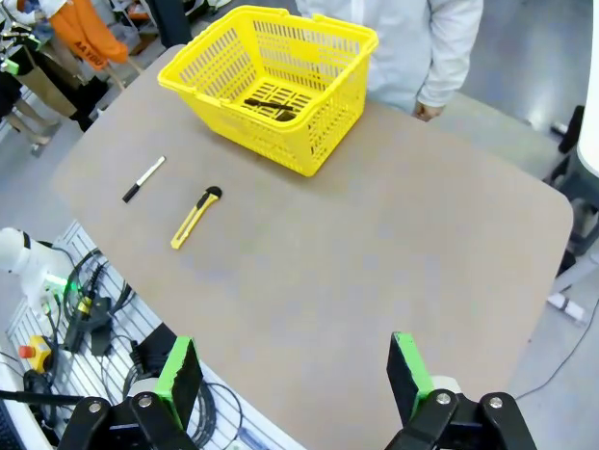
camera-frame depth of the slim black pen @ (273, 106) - 73.7 centimeters
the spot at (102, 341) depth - 73.5 centimeters
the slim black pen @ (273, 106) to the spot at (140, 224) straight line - 38.1 centimeters
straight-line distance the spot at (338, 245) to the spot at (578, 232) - 144.0 centimeters
